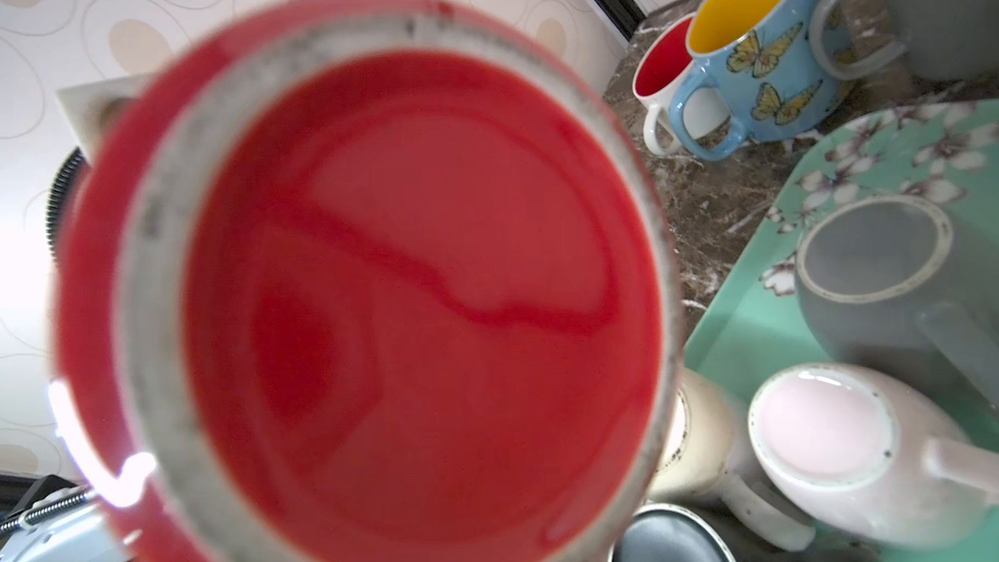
Prompt: is the cream mug at 709,468 on the gripper's right side
Response: yes

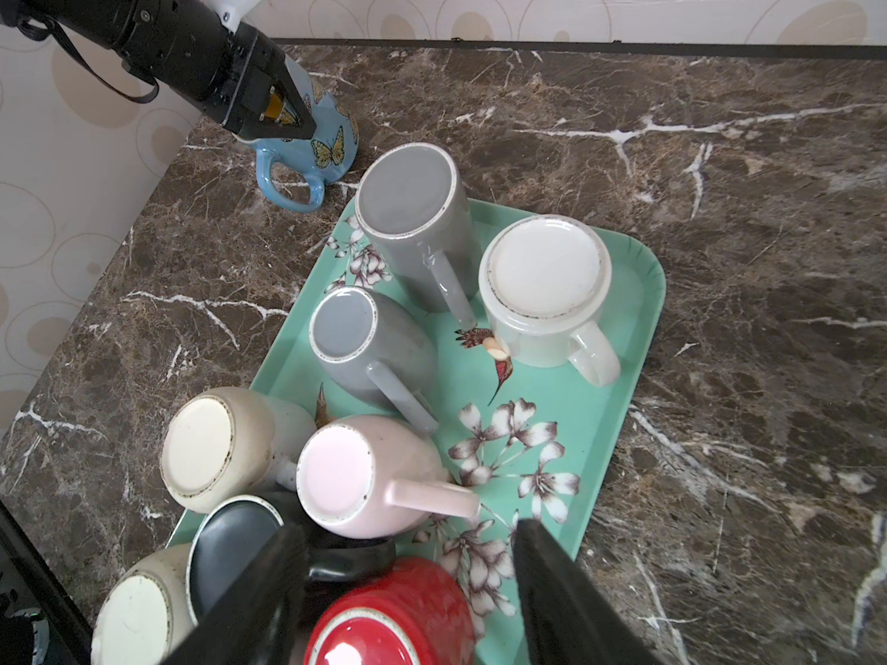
Prompt: is the blue butterfly mug at 322,158 on the gripper's right side
Response: no

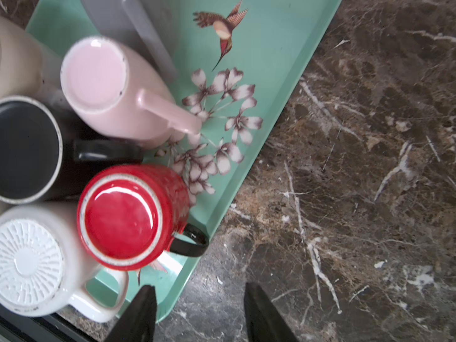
Prompt: is the red mug at 134,203 on the gripper's right side
Response: no

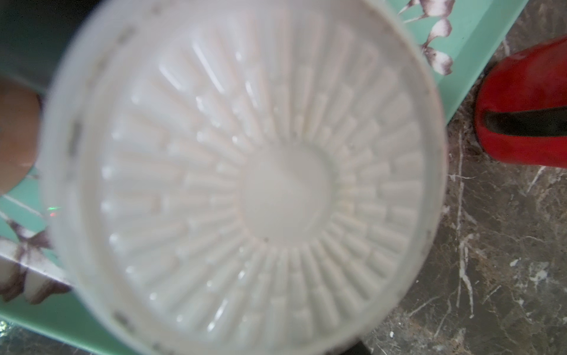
Prompt: is the tray at 77,329 on the gripper's right side
Response: no

